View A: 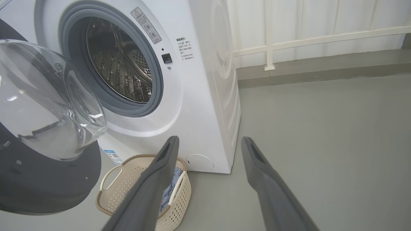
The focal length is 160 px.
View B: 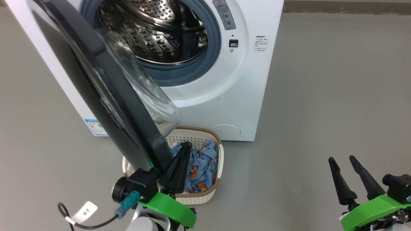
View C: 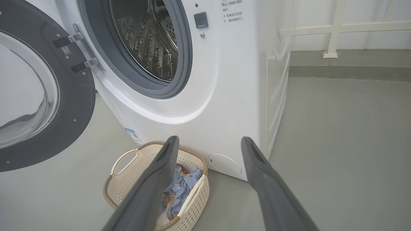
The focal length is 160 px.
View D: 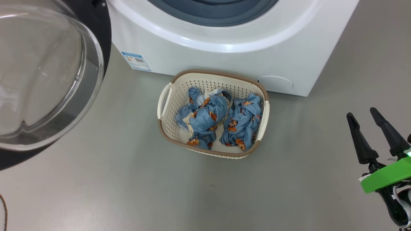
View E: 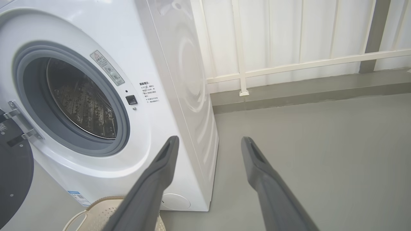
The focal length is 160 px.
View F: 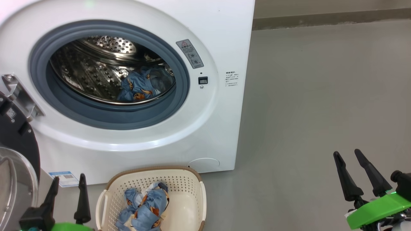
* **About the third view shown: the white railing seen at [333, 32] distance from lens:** 30.2 inches
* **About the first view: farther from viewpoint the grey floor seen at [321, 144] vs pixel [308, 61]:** Pixel [308, 61]
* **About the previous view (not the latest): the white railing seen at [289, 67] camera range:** 40.4 inches
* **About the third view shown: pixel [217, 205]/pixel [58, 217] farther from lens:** Pixel [58, 217]
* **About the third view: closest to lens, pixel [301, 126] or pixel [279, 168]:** Pixel [279, 168]
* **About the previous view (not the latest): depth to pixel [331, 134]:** 29.1 inches
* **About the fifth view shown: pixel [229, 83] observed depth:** 47.4 inches
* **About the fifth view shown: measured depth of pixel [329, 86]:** 39.7 inches
